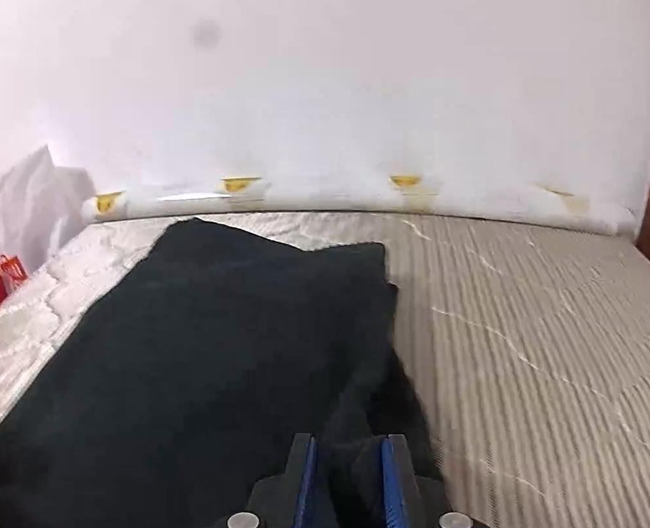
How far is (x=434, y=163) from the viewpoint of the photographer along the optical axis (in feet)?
1.88

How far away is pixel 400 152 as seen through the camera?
0.57 meters

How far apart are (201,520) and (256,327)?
0.14 meters

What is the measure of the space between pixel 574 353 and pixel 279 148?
0.48 metres

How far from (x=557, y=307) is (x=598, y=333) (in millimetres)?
54

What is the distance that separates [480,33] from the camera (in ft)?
1.55

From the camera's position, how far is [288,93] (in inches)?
21.96

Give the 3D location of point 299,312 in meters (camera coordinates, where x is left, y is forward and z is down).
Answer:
(0.019, 0.299, 0.035)

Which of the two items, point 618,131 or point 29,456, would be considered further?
point 618,131

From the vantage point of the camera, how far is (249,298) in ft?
1.03

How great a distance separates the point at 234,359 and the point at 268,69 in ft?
1.47

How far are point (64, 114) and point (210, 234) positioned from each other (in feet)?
1.49

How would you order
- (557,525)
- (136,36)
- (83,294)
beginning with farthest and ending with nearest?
(136,36), (83,294), (557,525)

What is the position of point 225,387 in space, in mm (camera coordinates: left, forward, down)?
(62, 240, 74)

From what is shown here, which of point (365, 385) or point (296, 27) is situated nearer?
point (365, 385)

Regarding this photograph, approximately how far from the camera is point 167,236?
0.44 m

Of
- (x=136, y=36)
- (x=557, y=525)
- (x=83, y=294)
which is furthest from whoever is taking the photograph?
(x=136, y=36)

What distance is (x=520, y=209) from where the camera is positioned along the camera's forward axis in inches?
21.02

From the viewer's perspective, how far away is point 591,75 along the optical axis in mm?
458

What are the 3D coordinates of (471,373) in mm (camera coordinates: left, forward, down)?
(-115, 300, 83)

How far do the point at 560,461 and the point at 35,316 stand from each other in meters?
0.57

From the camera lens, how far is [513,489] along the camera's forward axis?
0.21 metres
